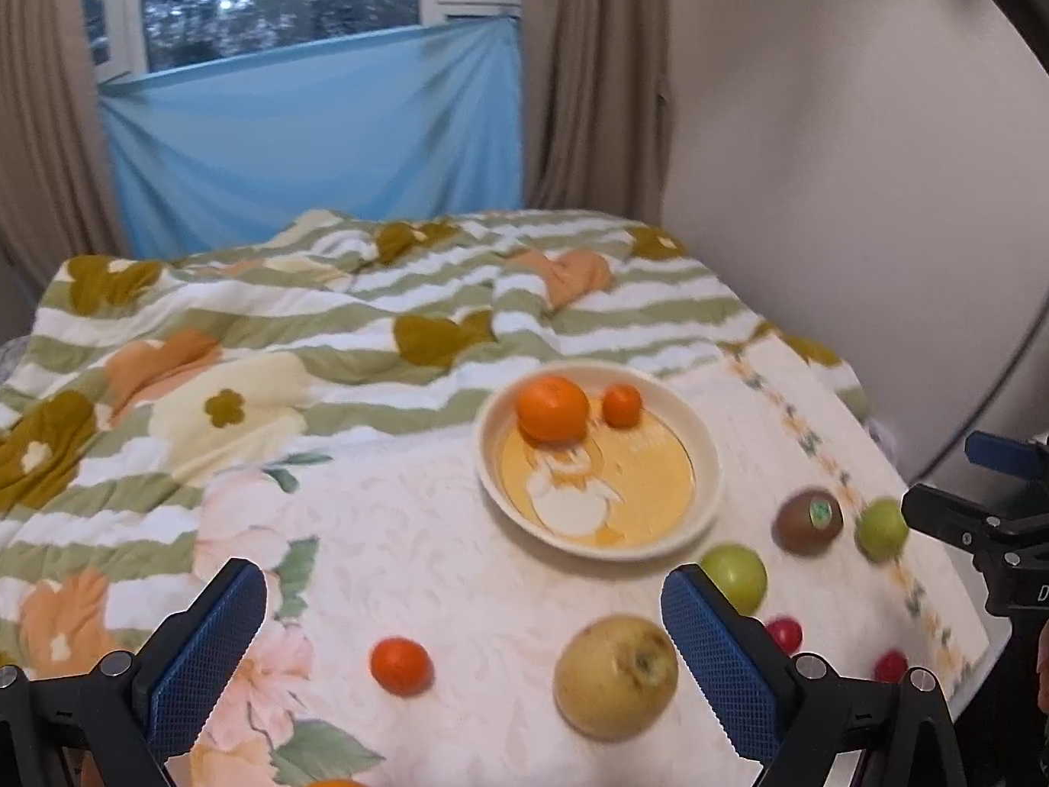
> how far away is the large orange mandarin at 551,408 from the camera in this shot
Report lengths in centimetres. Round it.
36 cm
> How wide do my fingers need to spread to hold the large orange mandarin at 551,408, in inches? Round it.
2 in
